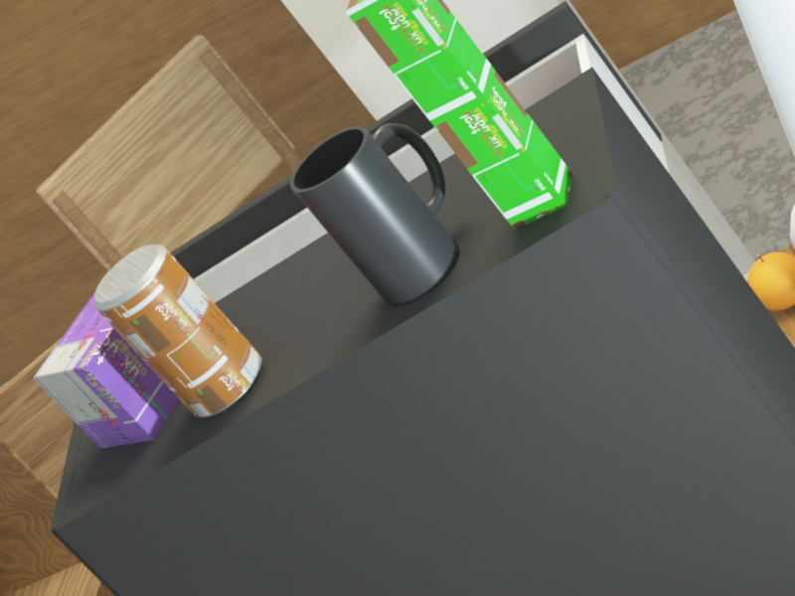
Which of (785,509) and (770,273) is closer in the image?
(785,509)

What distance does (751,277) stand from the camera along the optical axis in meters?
2.111

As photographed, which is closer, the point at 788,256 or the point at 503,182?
the point at 503,182

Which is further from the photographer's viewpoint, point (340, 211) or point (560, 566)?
point (560, 566)

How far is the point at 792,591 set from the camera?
157.1 centimetres

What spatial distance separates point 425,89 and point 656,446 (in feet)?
1.057

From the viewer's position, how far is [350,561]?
155.3cm

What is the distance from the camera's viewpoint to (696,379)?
4.820ft

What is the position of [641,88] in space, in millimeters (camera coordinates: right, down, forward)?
(535, -459, 4522)

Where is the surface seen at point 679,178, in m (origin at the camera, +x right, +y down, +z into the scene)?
(0.406, -0.173, 2.973)

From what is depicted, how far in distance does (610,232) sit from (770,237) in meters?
2.418

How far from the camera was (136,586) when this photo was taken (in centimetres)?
156.4

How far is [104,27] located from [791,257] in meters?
2.963

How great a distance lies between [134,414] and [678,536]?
1.366ft

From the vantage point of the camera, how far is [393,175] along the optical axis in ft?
4.686

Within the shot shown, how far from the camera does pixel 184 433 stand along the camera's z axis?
1.524 meters

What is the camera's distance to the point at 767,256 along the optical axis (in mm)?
2113
